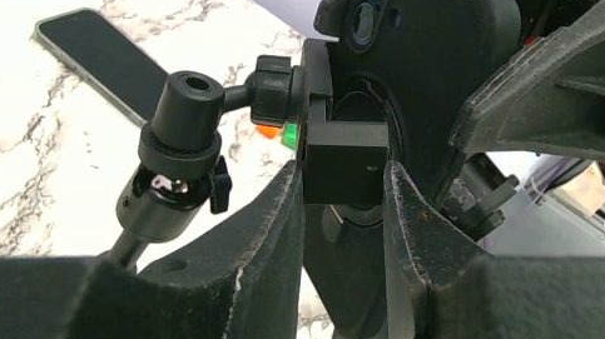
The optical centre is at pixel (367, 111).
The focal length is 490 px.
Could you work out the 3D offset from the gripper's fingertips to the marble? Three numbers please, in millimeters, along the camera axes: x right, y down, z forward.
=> -246, 19, 238
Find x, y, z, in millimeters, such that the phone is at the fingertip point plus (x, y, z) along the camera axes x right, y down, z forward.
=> -270, -89, 325
